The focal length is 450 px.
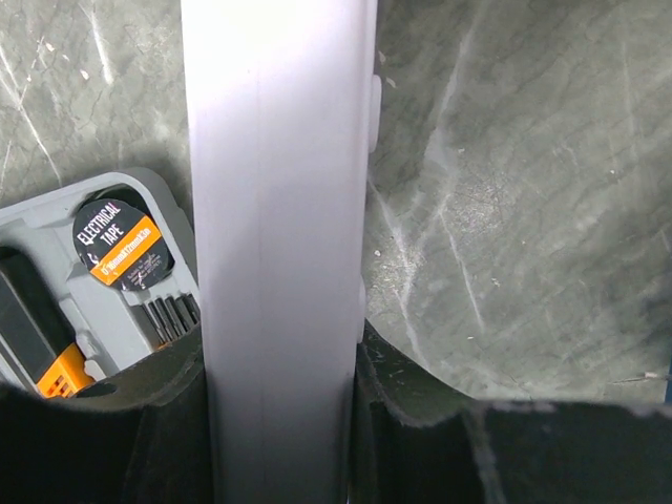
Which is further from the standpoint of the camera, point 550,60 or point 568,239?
point 568,239

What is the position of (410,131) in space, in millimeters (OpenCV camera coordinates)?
(27, -44, 168)

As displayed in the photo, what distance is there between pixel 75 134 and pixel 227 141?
14.9 cm

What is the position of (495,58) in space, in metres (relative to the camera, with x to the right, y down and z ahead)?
(0.053, -0.065, 0.155)

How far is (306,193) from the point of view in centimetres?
7.6

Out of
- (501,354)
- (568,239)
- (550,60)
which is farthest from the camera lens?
(501,354)

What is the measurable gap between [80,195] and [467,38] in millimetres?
154

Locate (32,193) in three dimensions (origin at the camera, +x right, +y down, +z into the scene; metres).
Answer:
(-0.139, -0.027, 0.198)

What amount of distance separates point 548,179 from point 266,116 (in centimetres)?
13.3

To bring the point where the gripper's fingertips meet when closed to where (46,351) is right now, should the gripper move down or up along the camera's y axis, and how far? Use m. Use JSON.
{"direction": "down", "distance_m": 0.030}

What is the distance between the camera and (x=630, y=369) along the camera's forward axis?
0.201m

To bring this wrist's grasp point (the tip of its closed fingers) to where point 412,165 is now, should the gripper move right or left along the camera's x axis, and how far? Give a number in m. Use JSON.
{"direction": "right", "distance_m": 0.043}

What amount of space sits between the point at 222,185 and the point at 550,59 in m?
0.130

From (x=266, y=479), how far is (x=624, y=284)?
0.161 m

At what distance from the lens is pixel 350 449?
98 millimetres

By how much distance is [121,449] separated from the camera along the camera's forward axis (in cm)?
5.1

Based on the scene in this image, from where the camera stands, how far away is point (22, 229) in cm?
20.0

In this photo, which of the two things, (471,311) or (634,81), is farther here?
(471,311)

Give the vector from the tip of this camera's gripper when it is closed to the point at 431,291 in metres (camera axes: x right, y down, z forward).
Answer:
(0.055, -0.002, 0.048)

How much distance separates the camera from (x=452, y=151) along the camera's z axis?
17.0 cm

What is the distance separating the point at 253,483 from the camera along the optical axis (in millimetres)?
96

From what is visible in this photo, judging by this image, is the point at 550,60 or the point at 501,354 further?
the point at 501,354

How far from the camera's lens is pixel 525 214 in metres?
0.177

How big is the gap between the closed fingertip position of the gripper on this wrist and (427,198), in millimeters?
70

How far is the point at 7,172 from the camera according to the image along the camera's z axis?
0.641ft

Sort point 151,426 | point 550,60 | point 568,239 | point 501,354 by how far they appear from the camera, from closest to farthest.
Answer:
point 151,426, point 550,60, point 568,239, point 501,354
